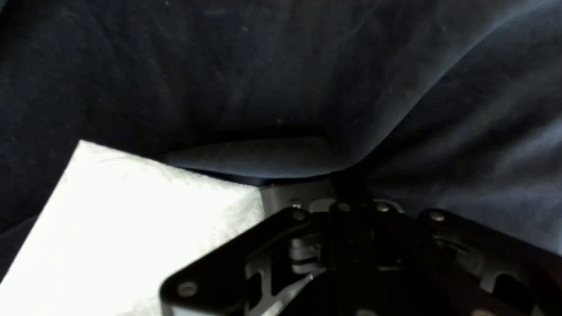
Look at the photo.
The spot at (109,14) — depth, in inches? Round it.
5 inches.
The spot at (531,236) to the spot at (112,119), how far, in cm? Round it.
21 centimeters.
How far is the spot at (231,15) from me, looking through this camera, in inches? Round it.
5 inches.
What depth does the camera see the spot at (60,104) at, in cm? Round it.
12 centimeters.
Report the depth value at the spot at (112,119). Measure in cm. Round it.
13 centimeters.
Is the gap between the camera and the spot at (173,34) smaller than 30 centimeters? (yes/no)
Yes.
